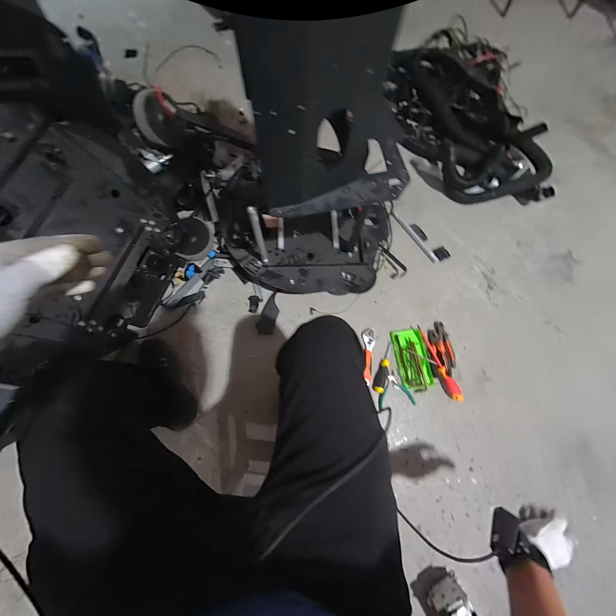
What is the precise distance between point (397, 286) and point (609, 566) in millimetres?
977

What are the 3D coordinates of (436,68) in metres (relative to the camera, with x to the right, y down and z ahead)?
(0.519, -0.974, 1.054)

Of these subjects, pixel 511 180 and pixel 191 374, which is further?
pixel 511 180

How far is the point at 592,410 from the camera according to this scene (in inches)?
31.12

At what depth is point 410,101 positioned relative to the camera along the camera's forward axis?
1124mm

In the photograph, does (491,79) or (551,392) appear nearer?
(551,392)

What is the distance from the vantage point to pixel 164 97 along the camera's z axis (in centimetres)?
77.8

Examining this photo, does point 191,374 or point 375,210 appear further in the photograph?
point 375,210

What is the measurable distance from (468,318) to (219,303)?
0.86 metres

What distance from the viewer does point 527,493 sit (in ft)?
2.46

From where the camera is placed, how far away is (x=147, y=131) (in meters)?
0.78

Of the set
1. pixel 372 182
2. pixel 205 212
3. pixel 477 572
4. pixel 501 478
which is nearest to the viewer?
pixel 372 182

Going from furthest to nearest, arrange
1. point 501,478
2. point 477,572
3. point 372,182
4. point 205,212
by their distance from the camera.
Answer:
point 205,212 → point 501,478 → point 477,572 → point 372,182

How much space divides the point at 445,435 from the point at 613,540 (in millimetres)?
525

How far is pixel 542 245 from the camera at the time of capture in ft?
3.23

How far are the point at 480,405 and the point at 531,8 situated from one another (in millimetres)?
2019

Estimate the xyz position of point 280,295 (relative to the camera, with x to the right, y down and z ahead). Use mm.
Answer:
(-96, -41, 887)

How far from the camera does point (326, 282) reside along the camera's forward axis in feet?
2.70

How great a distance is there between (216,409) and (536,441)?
3.195ft

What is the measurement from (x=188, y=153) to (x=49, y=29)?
1.350 feet

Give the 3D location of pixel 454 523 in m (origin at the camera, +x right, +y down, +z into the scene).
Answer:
(0.411, 0.606, 0.729)

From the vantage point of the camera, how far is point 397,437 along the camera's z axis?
789mm

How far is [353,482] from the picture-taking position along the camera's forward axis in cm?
32.2
